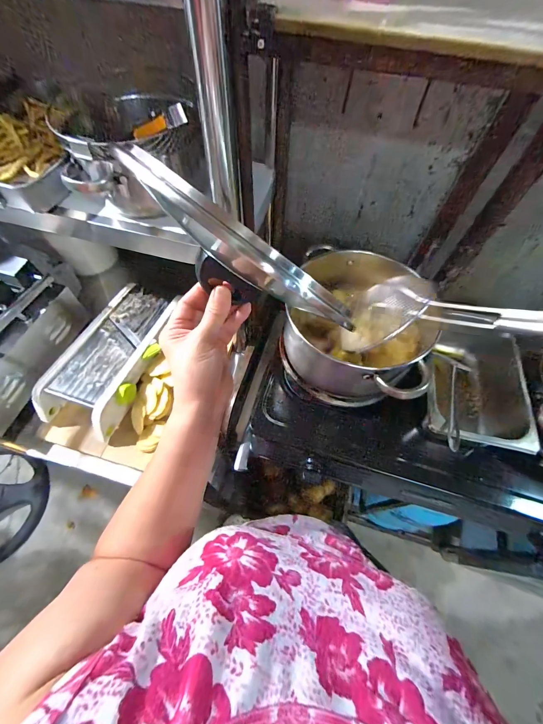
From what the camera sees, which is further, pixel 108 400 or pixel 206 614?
pixel 108 400

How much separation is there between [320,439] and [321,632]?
2.083 feet

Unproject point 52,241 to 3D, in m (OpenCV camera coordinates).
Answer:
(-0.505, -0.279, 0.685)

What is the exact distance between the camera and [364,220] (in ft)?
2.23

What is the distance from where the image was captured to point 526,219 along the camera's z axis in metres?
0.60

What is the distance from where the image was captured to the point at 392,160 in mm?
574

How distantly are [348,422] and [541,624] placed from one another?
3.266 ft

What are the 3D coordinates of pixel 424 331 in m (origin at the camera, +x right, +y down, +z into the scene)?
(0.280, -0.055, 0.542)

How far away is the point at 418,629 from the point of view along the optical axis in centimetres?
22.2

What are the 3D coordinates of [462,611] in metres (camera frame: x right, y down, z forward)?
(0.658, 0.860, 1.024)

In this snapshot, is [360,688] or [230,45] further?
[230,45]

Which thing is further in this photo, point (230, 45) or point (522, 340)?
point (522, 340)

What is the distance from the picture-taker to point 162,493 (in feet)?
0.96

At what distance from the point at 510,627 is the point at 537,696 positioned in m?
0.15

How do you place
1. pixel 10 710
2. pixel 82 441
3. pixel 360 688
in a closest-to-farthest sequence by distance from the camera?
pixel 10 710 → pixel 360 688 → pixel 82 441

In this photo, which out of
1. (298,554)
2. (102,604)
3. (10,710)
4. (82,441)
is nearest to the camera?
(10,710)

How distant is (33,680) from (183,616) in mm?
80

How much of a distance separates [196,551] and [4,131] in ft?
2.48

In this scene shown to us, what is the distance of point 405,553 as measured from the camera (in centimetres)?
111.9

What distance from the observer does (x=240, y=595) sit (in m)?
0.22

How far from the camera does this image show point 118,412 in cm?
57.6

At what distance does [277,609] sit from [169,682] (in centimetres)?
8.2

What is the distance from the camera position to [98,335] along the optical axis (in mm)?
617
